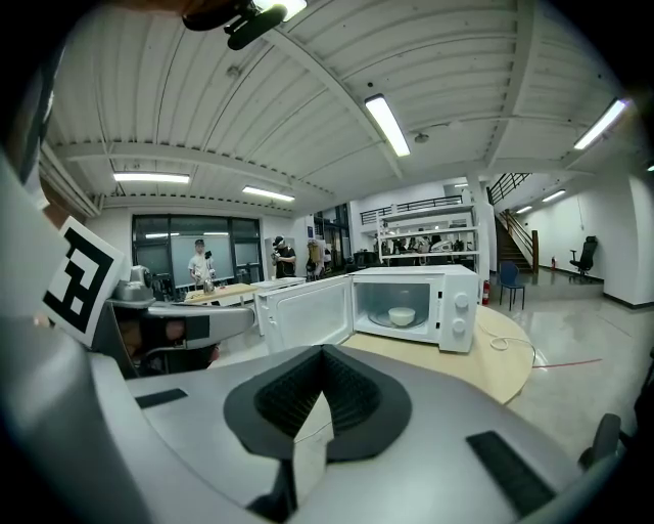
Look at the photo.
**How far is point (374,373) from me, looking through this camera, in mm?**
Roughly 67 mm.

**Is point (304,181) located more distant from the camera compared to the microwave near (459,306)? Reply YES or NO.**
YES

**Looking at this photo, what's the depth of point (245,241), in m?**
4.504 m from the camera.

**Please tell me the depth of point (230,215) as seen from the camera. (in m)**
Depth: 4.047 m.

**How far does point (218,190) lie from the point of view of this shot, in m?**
The depth is 3.021 m.

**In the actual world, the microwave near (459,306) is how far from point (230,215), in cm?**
~514.0 cm

